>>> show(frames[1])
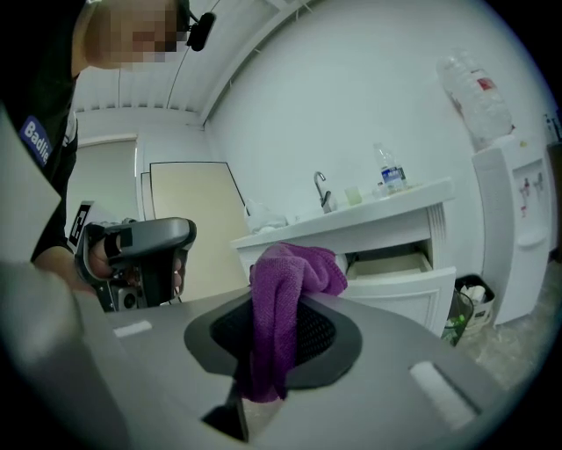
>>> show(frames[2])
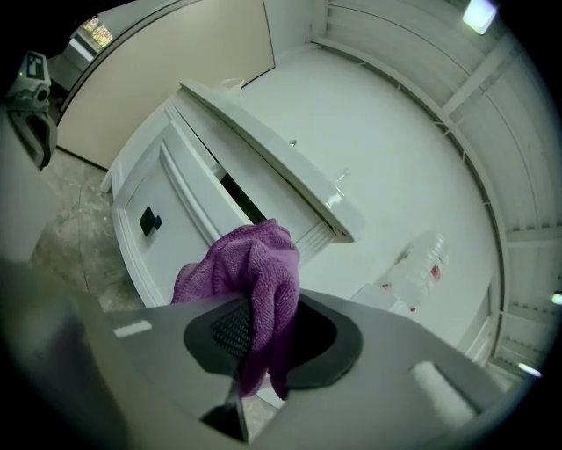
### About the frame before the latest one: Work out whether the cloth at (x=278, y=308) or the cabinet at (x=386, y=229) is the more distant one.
the cabinet

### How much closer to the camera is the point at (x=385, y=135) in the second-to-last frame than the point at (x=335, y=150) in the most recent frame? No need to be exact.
24 centimeters

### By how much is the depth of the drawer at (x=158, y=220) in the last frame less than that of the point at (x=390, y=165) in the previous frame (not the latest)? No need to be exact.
23 centimeters

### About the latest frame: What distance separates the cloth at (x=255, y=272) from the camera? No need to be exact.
9 centimeters

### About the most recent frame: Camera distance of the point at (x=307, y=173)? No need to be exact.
25 centimeters

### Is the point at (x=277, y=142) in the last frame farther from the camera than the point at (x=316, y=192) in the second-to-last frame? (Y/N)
N

